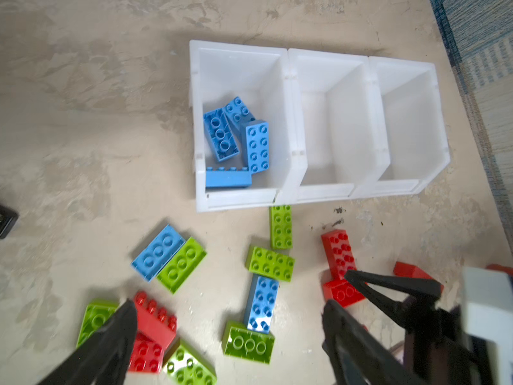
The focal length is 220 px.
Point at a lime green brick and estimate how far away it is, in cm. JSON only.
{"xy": [245, 344], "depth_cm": 27.7}
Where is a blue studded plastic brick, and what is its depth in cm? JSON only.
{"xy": [153, 258], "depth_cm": 27.1}
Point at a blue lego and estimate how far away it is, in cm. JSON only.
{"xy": [219, 178], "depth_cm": 27.7}
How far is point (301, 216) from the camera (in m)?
0.334
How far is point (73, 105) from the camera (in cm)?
28.1
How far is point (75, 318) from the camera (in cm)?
25.7
